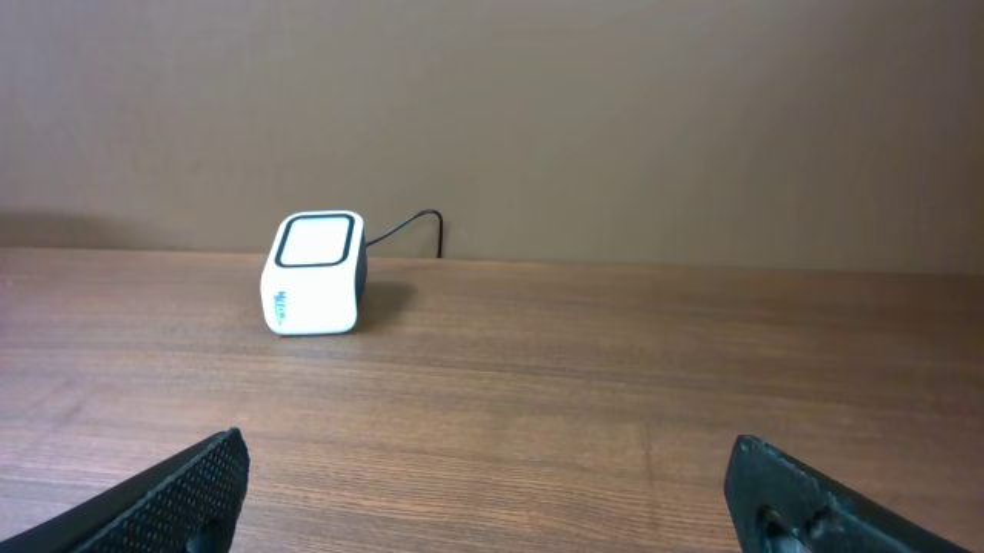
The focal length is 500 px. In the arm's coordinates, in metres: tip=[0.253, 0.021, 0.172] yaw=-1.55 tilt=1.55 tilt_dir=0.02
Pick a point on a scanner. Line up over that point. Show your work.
Scanner: at (317, 272)
Spot straight below the gripper: below the picture
Gap right in the picture: about -0.164 m
Gap up in the picture: about 0.349 m
Picture right, in the arm's axes = (cos(yaw), sin(yaw)) = (cos(-1.55), sin(-1.55)) = (0.021, -1.000)
Picture up, in the arm's axes = (-sin(yaw), cos(yaw)) = (1.000, 0.021)
Move = gap right * picture right + gap up * picture up = -0.164 * (0.021, -1.000) + 0.349 * (1.000, 0.021) = (0.346, 0.171) m
Target = tip + move = (0.253, 0.021) + (0.346, 0.171) = (0.599, 0.192) m
Distance to move = sqrt(0.346^2 + 0.171^2) = 0.386 m
Lined up before moving (within 0.02 m)? 0.386 >= 0.02, so no
